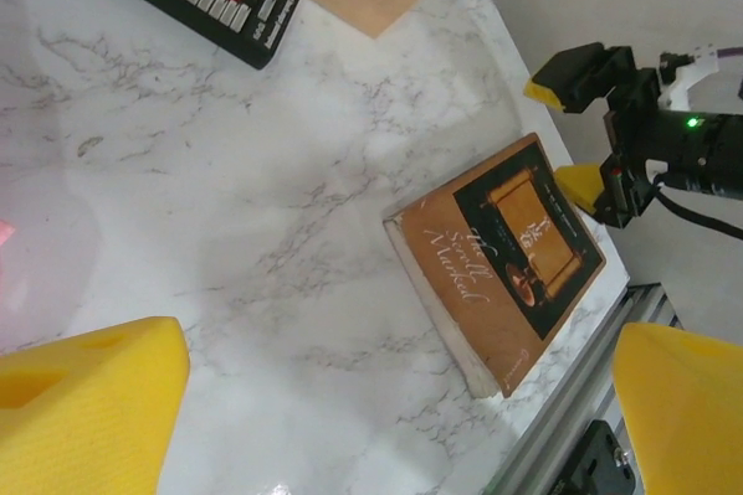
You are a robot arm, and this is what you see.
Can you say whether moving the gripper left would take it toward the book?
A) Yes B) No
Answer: B)
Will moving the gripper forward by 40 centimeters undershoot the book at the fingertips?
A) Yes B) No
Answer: B)
